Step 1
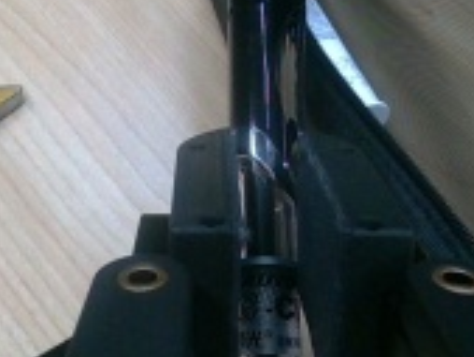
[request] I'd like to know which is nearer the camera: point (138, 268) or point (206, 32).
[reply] point (138, 268)
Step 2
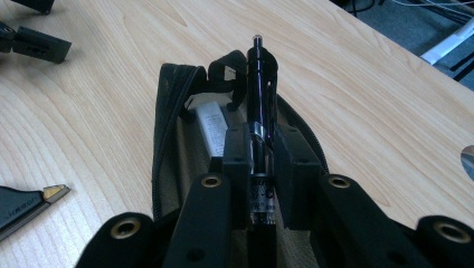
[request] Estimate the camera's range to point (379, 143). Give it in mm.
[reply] ~221 millimeters
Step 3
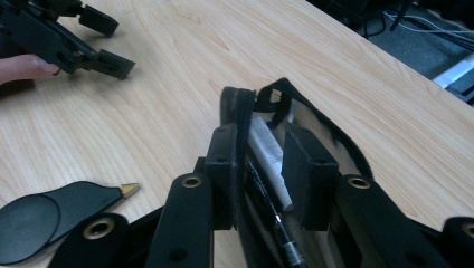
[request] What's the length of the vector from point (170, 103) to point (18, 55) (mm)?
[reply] ~150 millimeters
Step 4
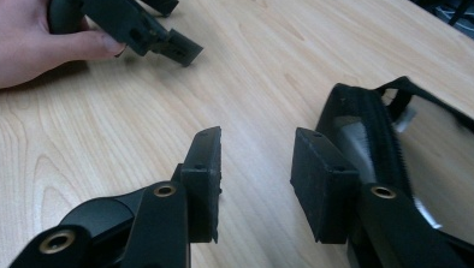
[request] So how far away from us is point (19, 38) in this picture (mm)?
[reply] ~195 millimeters
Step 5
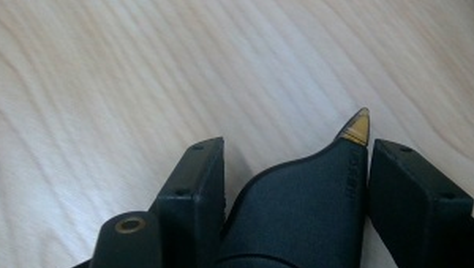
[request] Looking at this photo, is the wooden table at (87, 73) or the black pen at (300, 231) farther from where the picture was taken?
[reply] the wooden table
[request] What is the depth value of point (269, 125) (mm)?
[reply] ~118 millimeters
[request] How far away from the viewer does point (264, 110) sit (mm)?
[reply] ~120 millimeters
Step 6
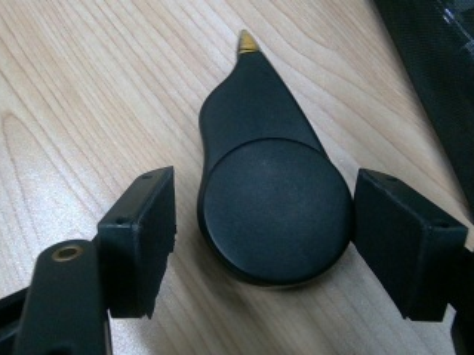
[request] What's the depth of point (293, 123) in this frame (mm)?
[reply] ~100 millimeters
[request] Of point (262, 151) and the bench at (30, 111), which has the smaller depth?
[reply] point (262, 151)
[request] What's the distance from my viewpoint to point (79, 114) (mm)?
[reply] ~128 millimeters
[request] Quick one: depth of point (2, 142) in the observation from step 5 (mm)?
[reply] ~117 millimeters
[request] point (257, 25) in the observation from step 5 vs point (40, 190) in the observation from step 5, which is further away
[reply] point (257, 25) in the observation from step 5
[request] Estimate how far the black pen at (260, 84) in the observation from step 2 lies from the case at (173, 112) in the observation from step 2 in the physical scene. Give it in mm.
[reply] ~57 millimeters
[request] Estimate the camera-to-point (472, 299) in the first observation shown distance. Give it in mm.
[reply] ~70 millimeters
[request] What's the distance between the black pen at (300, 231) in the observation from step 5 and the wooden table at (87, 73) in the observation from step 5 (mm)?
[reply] ~94 millimeters
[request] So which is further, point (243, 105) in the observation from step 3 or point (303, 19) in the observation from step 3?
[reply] point (303, 19) in the observation from step 3
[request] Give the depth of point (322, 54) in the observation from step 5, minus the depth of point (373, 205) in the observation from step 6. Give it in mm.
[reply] 45 millimeters
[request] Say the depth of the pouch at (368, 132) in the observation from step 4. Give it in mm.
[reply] ~142 millimeters
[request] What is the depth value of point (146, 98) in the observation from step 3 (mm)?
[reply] ~268 millimeters
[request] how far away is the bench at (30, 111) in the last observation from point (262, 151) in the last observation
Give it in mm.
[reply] ~100 millimeters
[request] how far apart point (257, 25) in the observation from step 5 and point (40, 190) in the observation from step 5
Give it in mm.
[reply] ~94 millimeters
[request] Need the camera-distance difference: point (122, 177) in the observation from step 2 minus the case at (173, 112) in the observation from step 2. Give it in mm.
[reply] ~39 millimeters
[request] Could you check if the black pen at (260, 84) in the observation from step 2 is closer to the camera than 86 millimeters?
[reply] no
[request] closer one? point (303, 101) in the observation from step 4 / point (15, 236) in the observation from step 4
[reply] point (15, 236) in the observation from step 4
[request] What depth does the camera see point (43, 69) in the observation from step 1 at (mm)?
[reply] ~237 millimeters
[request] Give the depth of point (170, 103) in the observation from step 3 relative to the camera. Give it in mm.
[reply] ~266 millimeters
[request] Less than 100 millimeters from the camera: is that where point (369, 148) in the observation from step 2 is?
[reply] no
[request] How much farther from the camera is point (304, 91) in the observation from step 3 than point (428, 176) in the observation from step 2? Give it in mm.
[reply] 85 millimeters
